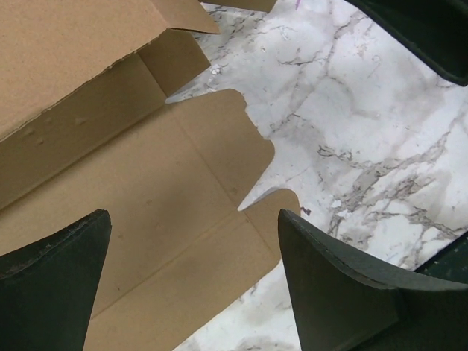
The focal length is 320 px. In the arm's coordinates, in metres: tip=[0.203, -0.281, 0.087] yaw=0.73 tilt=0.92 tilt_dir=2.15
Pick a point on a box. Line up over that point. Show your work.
Box: pixel (39, 136)
Where the gripper would land: (176, 206)
Error right in the picture ≈ -0.088 m
Error up in the picture ≈ 0.046 m
Picture right, in the arm's axes = (cos(yaw), sin(yaw)) = (cos(0.73), sin(0.73)) = (0.745, 0.667)
Picture up, in the arm's axes = (-sin(yaw), cos(yaw)) = (-0.667, 0.745)
Move = error right × picture right + error up × picture up = -0.088 × (0.745, 0.667) + 0.046 × (-0.667, 0.745) = (-0.096, -0.024) m
New position = tip + move = (0.203, -0.281) + (-0.096, -0.024) = (0.107, -0.305) m
Length of the move = √((-0.096)² + (-0.024)²) = 0.099 m
Already lined up (within 0.02 m)? 0.099 ≥ 0.02, so no
